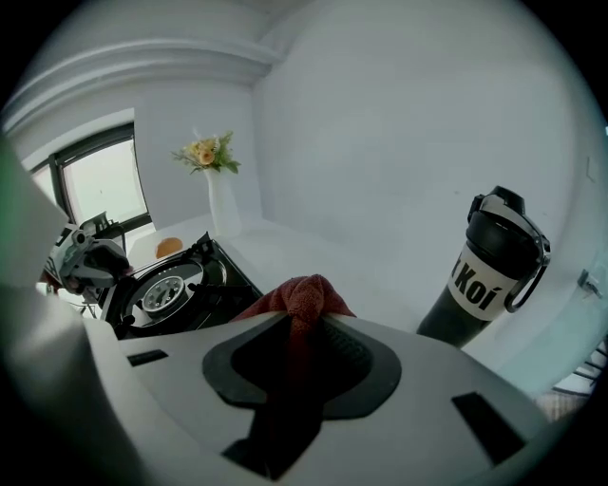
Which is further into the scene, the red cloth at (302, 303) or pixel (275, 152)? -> Pixel (275, 152) is deeper.
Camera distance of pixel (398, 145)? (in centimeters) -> Estimated at 48.4 centimeters.
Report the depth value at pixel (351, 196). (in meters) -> It's 0.742 meters away.
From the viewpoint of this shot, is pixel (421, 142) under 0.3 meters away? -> nope
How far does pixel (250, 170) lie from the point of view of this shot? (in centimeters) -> 129.2 centimeters from the camera.
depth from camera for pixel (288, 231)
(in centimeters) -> I'd estimate 51.4 centimeters.
